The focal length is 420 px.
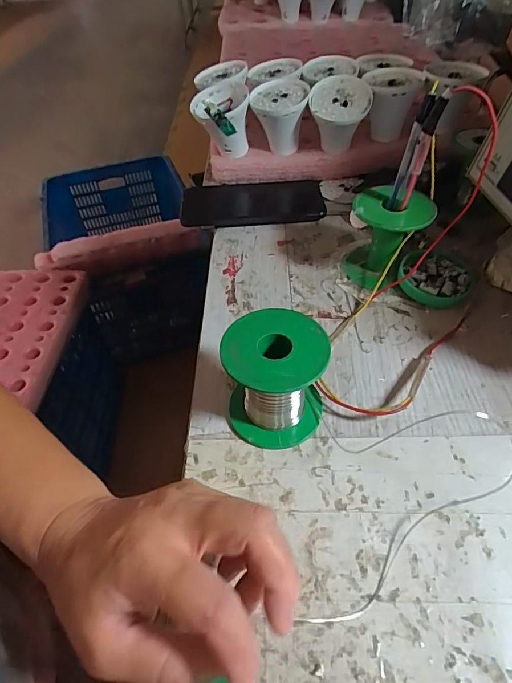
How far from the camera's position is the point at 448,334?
356mm

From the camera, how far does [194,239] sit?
98.6 cm

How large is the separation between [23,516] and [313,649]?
167mm

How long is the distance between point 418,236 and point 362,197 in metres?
0.093

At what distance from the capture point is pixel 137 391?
4.128 feet

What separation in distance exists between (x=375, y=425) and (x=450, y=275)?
0.175 m

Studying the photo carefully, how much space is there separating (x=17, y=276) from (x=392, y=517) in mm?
961

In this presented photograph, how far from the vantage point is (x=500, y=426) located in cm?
30.0

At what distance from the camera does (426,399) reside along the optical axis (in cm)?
31.6

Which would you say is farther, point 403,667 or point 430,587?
point 430,587

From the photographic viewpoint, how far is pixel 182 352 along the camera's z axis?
1284 millimetres

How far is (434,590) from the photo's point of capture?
23.4 centimetres

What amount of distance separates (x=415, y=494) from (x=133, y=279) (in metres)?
0.983

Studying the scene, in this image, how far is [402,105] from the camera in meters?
0.474

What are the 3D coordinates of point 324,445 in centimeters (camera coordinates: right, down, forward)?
(4.7, 7.2, 29.4)

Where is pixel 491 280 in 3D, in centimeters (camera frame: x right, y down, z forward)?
(22.1, -5.7, 39.7)

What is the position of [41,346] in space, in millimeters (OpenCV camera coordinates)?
(-405, 9, 798)

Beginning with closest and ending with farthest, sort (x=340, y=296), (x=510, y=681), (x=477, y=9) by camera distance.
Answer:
1. (x=510, y=681)
2. (x=340, y=296)
3. (x=477, y=9)

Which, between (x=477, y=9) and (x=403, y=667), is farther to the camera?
(x=477, y=9)

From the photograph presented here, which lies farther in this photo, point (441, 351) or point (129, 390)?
point (129, 390)

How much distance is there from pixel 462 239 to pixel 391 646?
0.385 m

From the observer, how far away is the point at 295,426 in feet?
0.996

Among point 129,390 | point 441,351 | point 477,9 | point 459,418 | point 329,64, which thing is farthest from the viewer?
point 129,390
